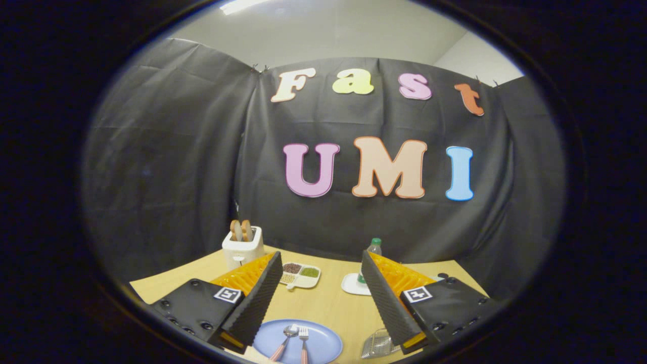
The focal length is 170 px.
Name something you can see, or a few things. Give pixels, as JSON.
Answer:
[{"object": "spoon", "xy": [289, 333]}, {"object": "blue plate", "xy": [323, 344]}, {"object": "wire cutlery holder", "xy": [378, 345]}]

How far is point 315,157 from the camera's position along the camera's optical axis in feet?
2.684

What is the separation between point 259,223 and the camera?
0.888 meters

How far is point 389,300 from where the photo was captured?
2.71 inches

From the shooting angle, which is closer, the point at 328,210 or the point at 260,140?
the point at 328,210

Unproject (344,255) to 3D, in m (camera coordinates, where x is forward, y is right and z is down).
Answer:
(0.783, 0.092, 0.395)

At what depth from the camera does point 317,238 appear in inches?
32.08

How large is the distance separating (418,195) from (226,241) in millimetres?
806

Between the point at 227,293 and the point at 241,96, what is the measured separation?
1.291m

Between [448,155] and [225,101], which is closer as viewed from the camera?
[448,155]

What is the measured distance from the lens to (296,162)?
32.99 inches

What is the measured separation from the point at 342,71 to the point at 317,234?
1162 mm

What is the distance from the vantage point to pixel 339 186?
0.785 meters

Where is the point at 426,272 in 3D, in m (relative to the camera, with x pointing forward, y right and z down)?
(0.527, 0.430, 0.417)

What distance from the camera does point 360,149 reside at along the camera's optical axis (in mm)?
761

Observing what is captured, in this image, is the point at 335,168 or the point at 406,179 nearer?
the point at 406,179

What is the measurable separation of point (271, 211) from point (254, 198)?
138 millimetres

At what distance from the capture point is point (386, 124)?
2.407ft
